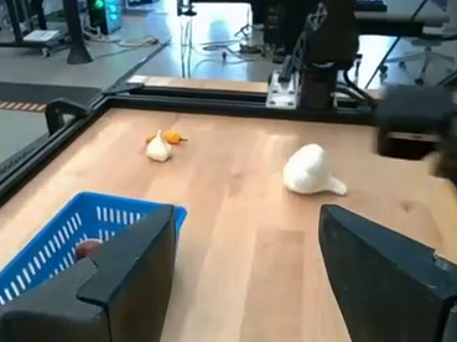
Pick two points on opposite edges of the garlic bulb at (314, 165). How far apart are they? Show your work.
Physical span ~ 5.6 cm
Edge pixels: (314, 193), (315, 144)
Span in pixels = sqrt((315 - 314)**2 + (193 - 144)**2) = 49 px
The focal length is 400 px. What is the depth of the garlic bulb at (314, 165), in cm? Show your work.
Distance from the camera = focal length * physical span / span in pixels = 400 * 5.6 / 49 = 45.7 cm
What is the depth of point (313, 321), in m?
0.33
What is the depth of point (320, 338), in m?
0.31
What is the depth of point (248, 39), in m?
3.97
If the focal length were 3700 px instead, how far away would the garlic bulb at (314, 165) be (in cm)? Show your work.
Distance from the camera = focal length * physical span / span in pixels = 3700 * 5.6 / 49 = 422.9 cm
